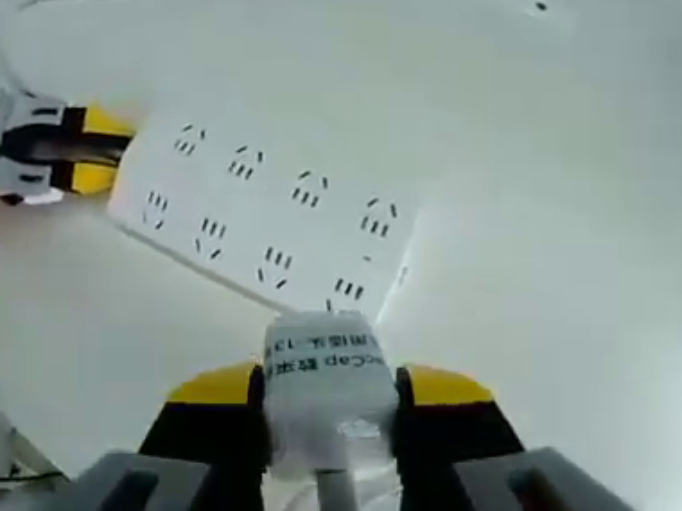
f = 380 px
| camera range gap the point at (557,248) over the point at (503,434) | 17 centimetres |
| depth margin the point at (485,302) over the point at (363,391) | 16 centimetres |
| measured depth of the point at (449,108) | 26 centimetres |
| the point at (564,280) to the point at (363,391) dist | 22 centimetres |
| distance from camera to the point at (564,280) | 25 centimetres |
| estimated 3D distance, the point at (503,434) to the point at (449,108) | 24 centimetres |
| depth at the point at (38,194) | 22 centimetres |
